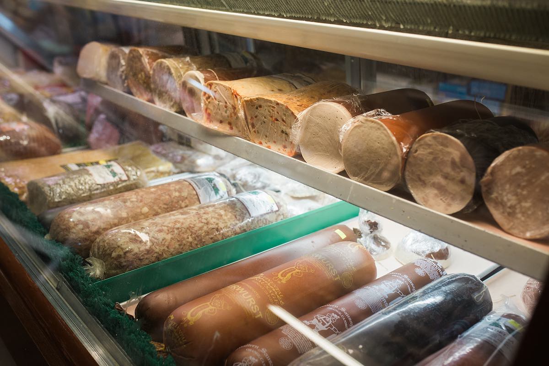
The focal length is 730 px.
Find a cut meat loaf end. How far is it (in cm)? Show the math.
Pixel: (285, 113)
Endpoints: (250, 134), (343, 83)
Size in the image = √((343 - 250)² + (134 - 83)²) = 106 px
True size ≈ 17.0 cm
Depth = focal length × true size / size in the image = 730 × 17.0 / 106 = 117.1 cm
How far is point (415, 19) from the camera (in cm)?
93.2
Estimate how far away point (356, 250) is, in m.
1.258
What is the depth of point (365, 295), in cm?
116.3
